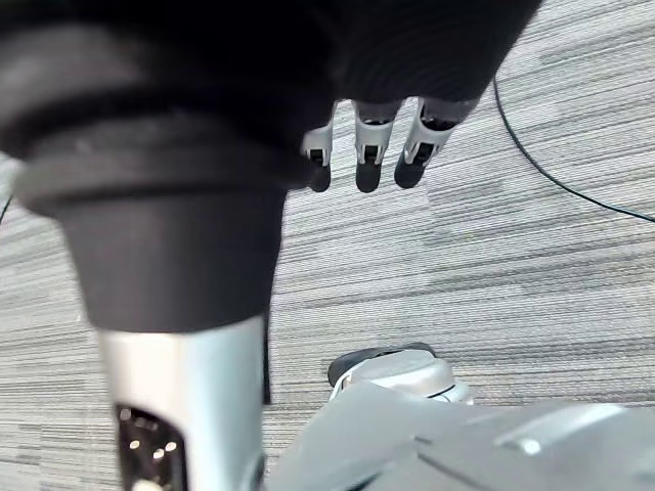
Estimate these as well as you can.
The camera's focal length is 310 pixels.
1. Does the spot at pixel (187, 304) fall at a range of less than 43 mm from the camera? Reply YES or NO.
NO
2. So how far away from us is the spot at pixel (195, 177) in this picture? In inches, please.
2.7 in
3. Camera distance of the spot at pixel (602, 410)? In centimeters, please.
21.7 cm
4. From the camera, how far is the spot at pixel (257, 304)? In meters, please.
0.094 m
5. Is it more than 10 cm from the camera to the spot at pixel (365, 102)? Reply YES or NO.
NO
